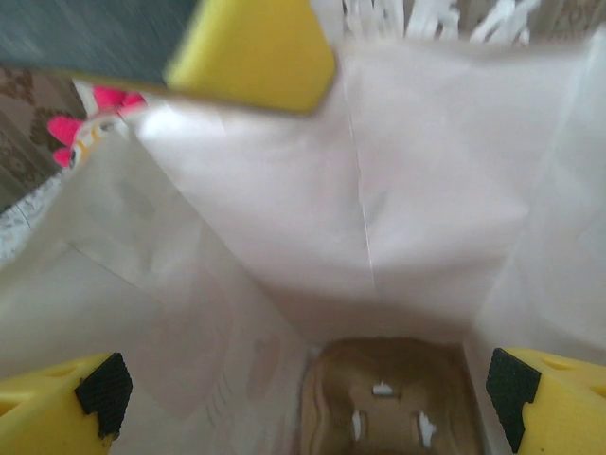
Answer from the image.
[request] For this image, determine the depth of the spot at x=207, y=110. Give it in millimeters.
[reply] 92 millimeters
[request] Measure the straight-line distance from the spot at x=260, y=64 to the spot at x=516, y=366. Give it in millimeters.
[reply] 87 millimeters
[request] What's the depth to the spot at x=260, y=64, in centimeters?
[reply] 7.6 centimeters
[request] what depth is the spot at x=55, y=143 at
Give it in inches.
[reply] 22.3 inches
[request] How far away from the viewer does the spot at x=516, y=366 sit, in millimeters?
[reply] 83 millimeters
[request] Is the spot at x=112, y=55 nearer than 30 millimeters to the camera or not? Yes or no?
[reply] no
